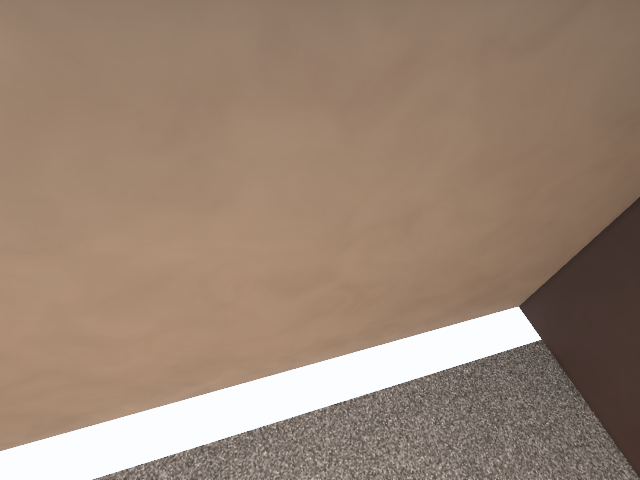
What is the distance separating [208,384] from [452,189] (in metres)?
2.01

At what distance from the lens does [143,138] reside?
0.89 m

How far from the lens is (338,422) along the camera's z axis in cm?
246.6

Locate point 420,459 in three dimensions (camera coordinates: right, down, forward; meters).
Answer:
(0.681, 1.488, 2.360)

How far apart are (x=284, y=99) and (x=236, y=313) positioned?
114.4 cm

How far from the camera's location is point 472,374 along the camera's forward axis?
2.74 metres

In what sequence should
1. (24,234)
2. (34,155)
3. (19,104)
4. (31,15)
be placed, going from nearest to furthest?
(31,15)
(19,104)
(34,155)
(24,234)

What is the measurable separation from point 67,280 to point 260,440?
1749 millimetres

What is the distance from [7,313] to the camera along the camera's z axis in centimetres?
124.5

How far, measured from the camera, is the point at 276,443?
7.745ft

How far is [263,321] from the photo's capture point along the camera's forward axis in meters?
1.89

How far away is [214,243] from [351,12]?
0.85 m

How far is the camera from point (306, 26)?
2.603ft

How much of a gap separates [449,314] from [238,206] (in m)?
2.15

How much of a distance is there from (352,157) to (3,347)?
5.123 ft

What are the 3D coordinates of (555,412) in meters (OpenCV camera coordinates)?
(1.764, 1.292, 2.608)

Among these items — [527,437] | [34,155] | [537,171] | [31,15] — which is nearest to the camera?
[31,15]

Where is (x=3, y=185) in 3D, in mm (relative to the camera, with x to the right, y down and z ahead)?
(-796, -137, 875)

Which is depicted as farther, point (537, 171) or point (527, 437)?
point (527, 437)

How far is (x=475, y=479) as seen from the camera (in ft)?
7.58

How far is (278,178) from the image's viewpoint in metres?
1.12

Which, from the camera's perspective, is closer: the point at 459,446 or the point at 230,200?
the point at 230,200
